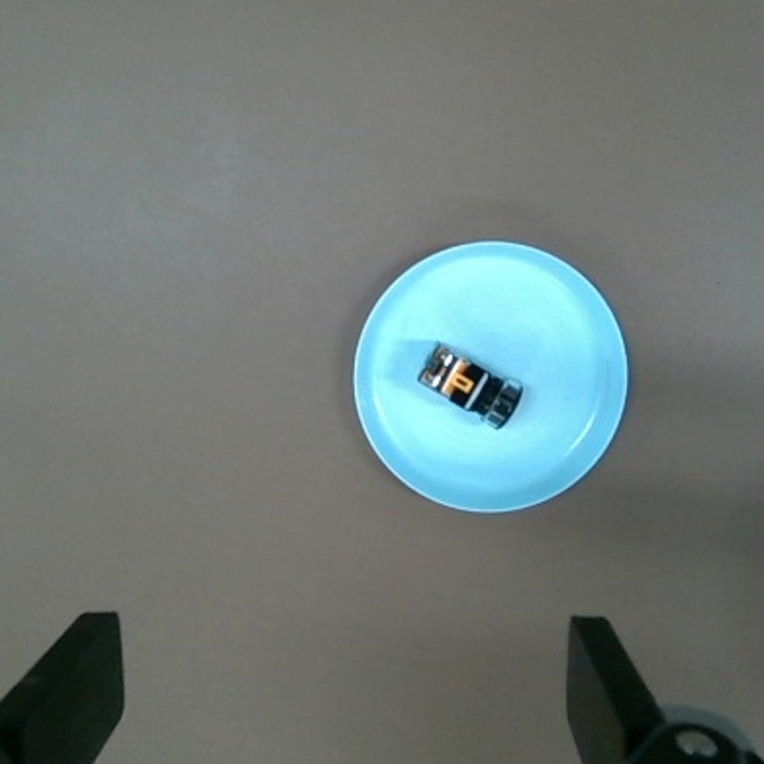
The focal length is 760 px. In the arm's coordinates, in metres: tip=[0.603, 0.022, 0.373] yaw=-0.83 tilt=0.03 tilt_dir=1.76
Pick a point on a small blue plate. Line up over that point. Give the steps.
Small blue plate: at (406, 443)
Where the gripper would land: (392, 420)
Gap right in the image ≈ 0.009 m
Gap up in the image ≈ -0.017 m
Image right, in the arm's axes = (cos(yaw), sin(yaw)) = (cos(-0.83), sin(-0.83)) = (0.675, -0.738)
Image up, in the arm's axes = (-sin(yaw), cos(yaw)) = (0.738, 0.675)
Move = gap right × image right + gap up × image up = 0.009 × (0.675, -0.738) + (-0.017) × (0.738, 0.675) = (-0.006, -0.018) m
Goal = tip + move = (0.603, 0.022) + (-0.006, -0.018) = (0.597, 0.004) m
Distance to move = √((-0.006)² + (-0.018)²) = 0.019 m
Lined up already (within 0.02 m)? 0.019 < 0.02, so yes
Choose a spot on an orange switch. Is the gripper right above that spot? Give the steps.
Orange switch: at (469, 384)
Where the gripper would land: (392, 420)
Gap right in the image ≈ 0.052 m
Gap up in the image ≈ 0.027 m
Image right, in the arm's axes = (cos(yaw), sin(yaw)) = (cos(-0.83), sin(-0.83)) = (0.675, -0.738)
Image up, in the arm's axes = (-sin(yaw), cos(yaw)) = (0.738, 0.675)
Move = gap right × image right + gap up × image up = 0.052 × (0.675, -0.738) + 0.027 × (0.738, 0.675) = (0.055, -0.020) m
Goal = tip + move = (0.603, 0.022) + (0.055, -0.020) = (0.658, 0.002) m
Distance to move = √(0.055² + (-0.020)²) = 0.059 m
Lined up (within 0.02 m)? 0.059 ≥ 0.02, so no
